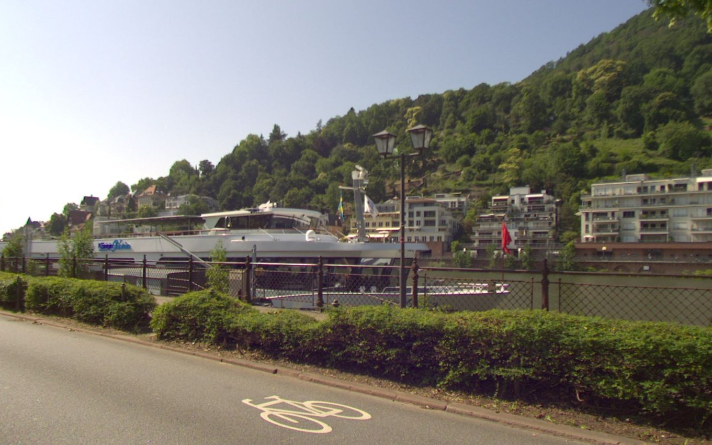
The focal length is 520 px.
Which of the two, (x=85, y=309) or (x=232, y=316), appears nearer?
(x=232, y=316)

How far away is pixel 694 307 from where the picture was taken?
829cm

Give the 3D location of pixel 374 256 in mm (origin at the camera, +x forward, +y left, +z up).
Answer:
(25280, -840, -1570)

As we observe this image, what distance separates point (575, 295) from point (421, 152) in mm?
3651

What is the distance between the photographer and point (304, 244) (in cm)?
2532

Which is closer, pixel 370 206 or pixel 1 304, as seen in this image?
pixel 1 304

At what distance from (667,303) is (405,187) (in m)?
4.62

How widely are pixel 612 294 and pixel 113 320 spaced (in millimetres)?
8867

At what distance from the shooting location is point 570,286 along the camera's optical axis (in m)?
9.10

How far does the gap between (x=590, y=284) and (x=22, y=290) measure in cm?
1305

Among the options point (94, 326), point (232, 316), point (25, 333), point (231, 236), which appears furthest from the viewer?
point (231, 236)

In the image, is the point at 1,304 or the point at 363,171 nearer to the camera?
the point at 1,304

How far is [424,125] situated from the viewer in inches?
401

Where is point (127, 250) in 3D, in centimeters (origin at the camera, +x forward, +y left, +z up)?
(3220, 1476, -174)

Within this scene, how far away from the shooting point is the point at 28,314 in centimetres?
1193

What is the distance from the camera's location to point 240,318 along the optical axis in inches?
312

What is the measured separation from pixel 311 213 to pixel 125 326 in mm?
21177

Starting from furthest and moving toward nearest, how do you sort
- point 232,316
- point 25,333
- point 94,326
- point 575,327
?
point 94,326, point 25,333, point 232,316, point 575,327

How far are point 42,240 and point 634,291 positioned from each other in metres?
42.5

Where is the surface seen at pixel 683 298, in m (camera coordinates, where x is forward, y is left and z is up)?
(8.33, -4.81, -1.11)

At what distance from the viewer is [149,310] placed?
9937 millimetres

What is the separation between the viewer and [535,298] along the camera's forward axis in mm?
9473

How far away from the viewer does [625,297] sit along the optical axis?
866 centimetres
